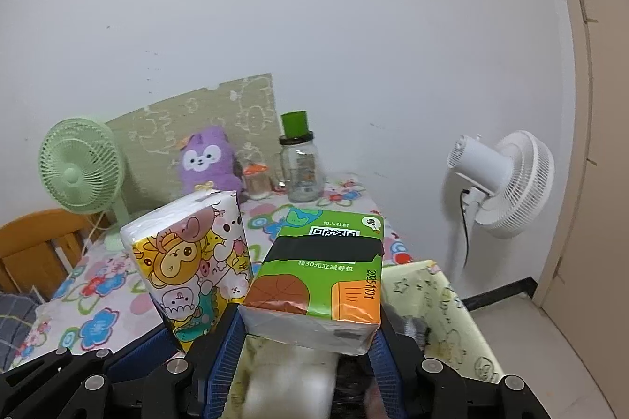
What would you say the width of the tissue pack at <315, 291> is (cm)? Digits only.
4.9
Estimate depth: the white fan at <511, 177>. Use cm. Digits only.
54.6
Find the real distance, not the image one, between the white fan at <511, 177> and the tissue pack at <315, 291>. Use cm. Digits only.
67.5
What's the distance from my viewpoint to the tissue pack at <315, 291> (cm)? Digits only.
10.7
